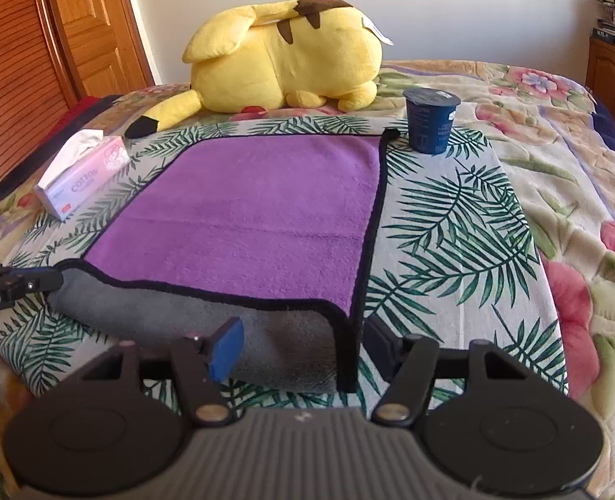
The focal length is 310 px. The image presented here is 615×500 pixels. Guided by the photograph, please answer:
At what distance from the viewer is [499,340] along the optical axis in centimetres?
16.3

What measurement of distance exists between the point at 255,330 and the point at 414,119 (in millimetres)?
276

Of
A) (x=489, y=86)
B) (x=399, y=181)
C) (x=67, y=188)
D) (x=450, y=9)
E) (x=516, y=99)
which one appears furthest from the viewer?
(x=450, y=9)

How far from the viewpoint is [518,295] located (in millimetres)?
182

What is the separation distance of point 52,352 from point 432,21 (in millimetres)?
1608

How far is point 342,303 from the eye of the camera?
0.20m

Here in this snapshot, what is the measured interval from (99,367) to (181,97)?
0.57m

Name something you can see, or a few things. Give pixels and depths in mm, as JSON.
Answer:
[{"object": "blue cup", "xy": [430, 120], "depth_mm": 292}]

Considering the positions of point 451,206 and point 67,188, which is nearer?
point 451,206

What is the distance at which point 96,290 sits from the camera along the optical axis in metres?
0.21

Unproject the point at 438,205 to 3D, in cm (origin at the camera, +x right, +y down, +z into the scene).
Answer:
(11.8, -4.0, 25.8)

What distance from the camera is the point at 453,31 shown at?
1.02m

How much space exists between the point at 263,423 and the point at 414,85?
2.165 feet

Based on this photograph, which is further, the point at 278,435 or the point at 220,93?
the point at 220,93

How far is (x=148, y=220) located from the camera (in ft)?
0.95

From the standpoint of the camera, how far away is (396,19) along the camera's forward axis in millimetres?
1068

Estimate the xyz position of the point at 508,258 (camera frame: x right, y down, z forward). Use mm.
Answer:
(159, 7, 206)

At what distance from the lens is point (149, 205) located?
30.9cm
